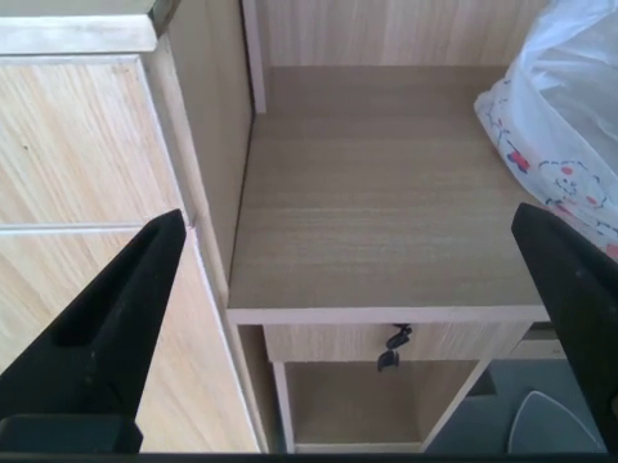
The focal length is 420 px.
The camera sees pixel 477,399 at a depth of 100.9 cm.
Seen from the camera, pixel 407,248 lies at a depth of 45.0 cm.
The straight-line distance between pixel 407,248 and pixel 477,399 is 74.1 cm.
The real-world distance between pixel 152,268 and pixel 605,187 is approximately 44.7 cm.
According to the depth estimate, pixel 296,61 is 70.9 cm from the camera.
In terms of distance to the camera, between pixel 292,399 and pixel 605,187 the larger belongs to pixel 292,399.
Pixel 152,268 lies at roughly 10.6 cm from the camera.
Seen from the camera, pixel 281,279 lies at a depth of 42.6 cm.
